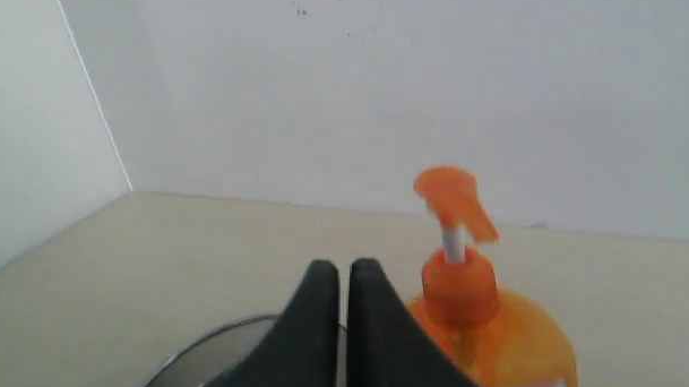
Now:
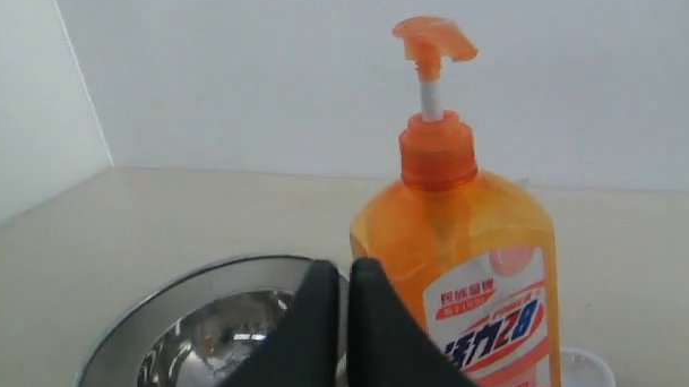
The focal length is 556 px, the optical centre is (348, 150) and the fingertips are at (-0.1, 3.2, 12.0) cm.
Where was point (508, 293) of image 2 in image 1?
out of view
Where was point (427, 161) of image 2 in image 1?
[451, 301]
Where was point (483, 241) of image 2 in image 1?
[508, 379]
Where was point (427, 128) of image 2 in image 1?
[450, 270]
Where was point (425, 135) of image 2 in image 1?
[448, 276]
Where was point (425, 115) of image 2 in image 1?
[448, 257]
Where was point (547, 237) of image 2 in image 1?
[569, 368]
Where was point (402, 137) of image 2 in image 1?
[424, 273]
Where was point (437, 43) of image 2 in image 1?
[458, 214]
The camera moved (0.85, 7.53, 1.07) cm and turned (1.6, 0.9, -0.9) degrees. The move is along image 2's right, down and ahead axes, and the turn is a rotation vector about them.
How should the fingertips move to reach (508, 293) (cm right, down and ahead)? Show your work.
In image 1: out of view, so can't triangulate
Depth by eye ≈ 26.3 cm
Right of the camera = (x - centre x) × depth / focal length = (508 - 348) × 26.3 / 556 = 7.6 cm
Down from the camera = (y - centre y) × depth / focal length = (293 - 150) × 26.3 / 556 = 6.8 cm
From the fingertips = (right, down, depth) - fingertips = (7.6, 6.8, 26.3) - (-0.1, 3.2, 12.0) = (7.7, 3.6, 14.3) cm
Between the fingers? no
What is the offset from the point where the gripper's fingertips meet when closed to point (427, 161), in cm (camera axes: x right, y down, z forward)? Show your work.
In image 1: (451, 301)
Lens distortion: small
Corrected for the turn = (451, 301) rotated by (-1.6, -0.9, 0.9) degrees = (440, 319)
Disparity in y = 319 - 161 = 158 px
Pixels from centre = 319 - 150 = 169 px
Depth = (focal length × move down - pixels from centre × move ahead) / disparity = (556 × 7.53 - 169 × 1.07) / 158 = (4186.68 - 180.83) / 158 = 4005.85 / 158 = 25.4 cm
Right of the camera = (x - centre x) × depth / focal length = (427 - 348) × 25.4 / 556 = 3.6 cm
Down from the camera = (y - centre y) × depth / focal length = (161 - 150) × 25.4 / 556 = 0.5 cm
From the fingertips = (right, down, depth) - fingertips = (3.6, 0.5, 25.4) - (-0.1, 3.2, 12.0) = (3.7, -2.7, 13.4) cm
Between the fingers? no
